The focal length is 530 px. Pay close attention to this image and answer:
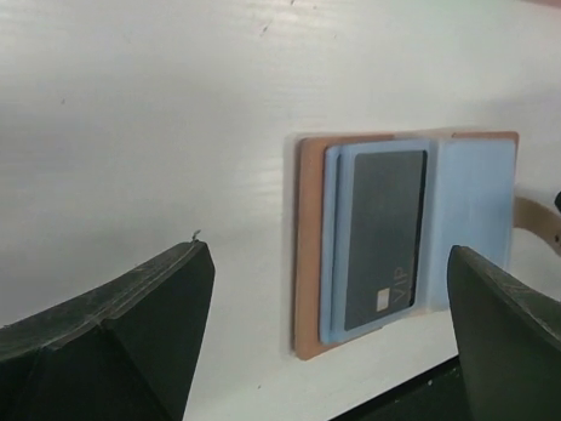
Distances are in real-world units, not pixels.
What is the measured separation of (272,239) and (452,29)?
5.88 inches

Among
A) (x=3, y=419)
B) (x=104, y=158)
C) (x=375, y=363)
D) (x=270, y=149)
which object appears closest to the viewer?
(x=3, y=419)

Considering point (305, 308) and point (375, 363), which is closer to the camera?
point (305, 308)

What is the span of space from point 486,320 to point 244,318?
0.144 meters

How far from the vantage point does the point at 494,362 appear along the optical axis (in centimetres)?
9.7

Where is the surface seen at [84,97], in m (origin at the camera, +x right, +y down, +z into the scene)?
(-0.063, -0.037, 0.178)

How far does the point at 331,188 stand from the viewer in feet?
0.768

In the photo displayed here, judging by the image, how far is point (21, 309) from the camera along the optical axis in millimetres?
182

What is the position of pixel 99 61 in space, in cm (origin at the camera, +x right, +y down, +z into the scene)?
(-5.9, -4.9, 17.9)

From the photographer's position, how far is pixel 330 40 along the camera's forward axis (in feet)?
0.746

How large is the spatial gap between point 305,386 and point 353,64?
0.157 metres

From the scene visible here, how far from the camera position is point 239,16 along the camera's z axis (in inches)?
7.94

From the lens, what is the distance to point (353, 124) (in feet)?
0.803

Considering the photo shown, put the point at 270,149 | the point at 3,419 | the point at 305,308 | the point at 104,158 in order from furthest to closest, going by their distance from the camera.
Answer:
the point at 305,308
the point at 270,149
the point at 104,158
the point at 3,419

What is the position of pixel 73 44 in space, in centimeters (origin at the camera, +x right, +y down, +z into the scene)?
(-6.5, -5.3, 17.3)

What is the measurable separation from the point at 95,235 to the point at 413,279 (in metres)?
0.163

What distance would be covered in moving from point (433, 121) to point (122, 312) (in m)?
0.220

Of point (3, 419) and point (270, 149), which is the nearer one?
point (3, 419)

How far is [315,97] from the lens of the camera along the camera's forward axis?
0.229 meters

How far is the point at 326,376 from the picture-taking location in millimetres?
270

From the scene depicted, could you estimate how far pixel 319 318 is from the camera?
0.249 meters

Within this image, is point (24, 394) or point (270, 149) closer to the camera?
point (24, 394)

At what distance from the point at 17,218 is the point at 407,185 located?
6.60 inches
